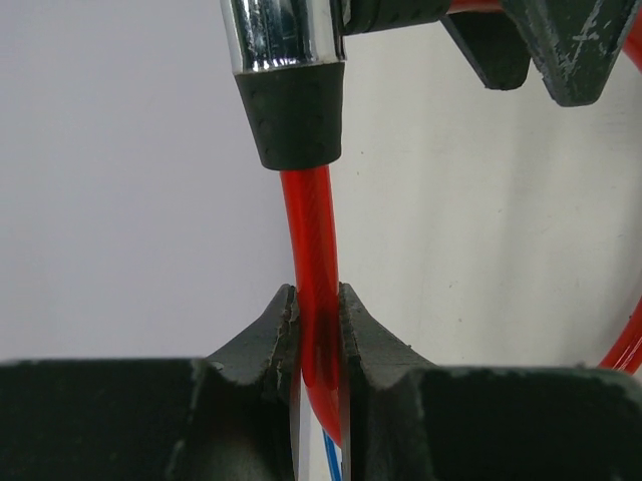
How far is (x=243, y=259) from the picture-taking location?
0.580 meters

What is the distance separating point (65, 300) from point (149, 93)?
28.9 centimetres

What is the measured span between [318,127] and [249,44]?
0.069 ft

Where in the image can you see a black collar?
[296, 120]

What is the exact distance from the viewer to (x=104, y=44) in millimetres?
467

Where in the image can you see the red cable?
[313, 219]

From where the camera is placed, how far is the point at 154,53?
0.487 metres

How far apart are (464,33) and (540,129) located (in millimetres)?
132

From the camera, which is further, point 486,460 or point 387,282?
point 387,282

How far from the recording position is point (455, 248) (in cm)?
30.2

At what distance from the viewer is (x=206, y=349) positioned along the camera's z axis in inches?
23.21

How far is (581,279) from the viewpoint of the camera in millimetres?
211

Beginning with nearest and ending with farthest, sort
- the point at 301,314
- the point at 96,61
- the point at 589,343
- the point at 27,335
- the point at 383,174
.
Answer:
the point at 301,314, the point at 589,343, the point at 383,174, the point at 96,61, the point at 27,335

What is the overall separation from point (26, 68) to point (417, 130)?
0.446 metres

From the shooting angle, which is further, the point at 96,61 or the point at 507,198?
the point at 96,61

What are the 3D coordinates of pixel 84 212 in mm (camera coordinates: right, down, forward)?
(-301, -40, 496)

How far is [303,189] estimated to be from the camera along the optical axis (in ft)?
0.307

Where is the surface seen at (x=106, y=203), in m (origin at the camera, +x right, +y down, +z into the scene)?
(-0.276, -0.052, 0.503)

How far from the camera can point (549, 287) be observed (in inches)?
9.05
